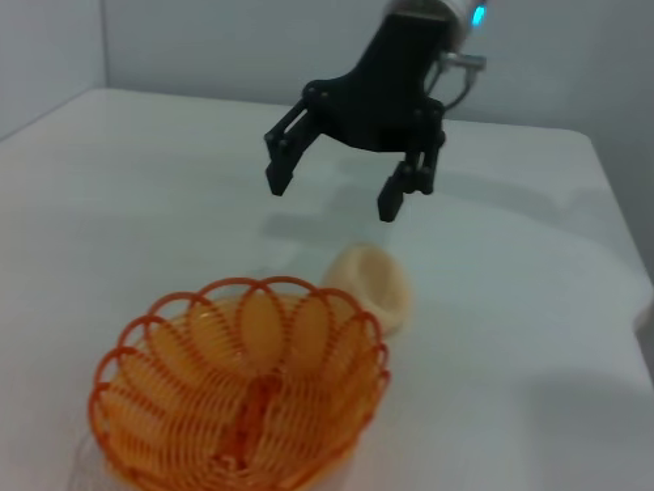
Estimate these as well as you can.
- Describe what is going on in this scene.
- A black two-fingered robot gripper hangs above a white tabletop. Below it are an orange woven item with a looped rim and a pale, rounded, hollow-looking object. The table stands against plain, light-coloured walls.
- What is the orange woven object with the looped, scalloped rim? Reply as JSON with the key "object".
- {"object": "basket"}
- What's the z-distance of the spot at (92, 444) from the camera? Use a full sentence.
- The spot at (92, 444) has a depth from the camera of 15.6 inches.
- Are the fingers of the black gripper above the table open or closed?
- Open
